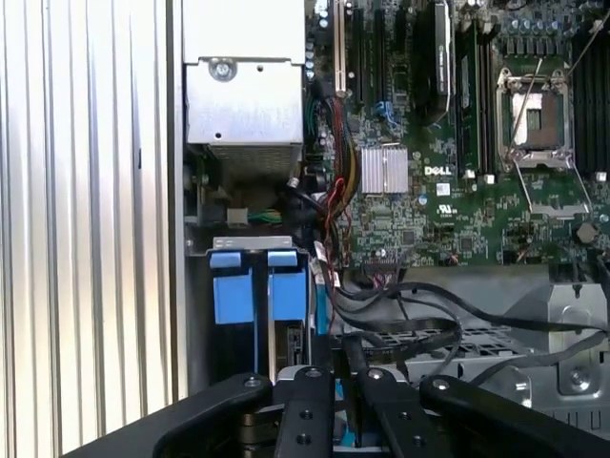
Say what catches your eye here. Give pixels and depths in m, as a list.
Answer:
- disk (286, 343): 0.219 m

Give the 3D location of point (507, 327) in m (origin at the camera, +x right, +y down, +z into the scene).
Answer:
(0.188, 0.086, 0.346)

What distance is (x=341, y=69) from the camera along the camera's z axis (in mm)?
346

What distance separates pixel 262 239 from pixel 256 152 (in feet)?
0.171

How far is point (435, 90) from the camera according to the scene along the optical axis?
0.297 meters

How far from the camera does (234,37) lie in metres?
0.202

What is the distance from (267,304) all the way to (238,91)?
0.123m

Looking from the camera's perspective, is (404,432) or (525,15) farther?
(525,15)

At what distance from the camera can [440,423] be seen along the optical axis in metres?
0.094

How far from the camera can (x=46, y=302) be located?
0.342 meters

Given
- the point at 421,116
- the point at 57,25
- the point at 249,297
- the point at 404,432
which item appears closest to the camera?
the point at 404,432

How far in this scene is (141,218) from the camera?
1.168ft

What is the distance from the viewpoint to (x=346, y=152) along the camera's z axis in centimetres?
28.3

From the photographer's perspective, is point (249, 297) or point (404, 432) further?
point (249, 297)

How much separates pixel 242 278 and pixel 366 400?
0.415 feet

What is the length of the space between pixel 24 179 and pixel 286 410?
1.211 feet

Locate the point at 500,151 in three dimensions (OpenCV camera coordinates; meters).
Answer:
(0.193, -0.081, 0.367)

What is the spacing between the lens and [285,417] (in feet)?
0.286
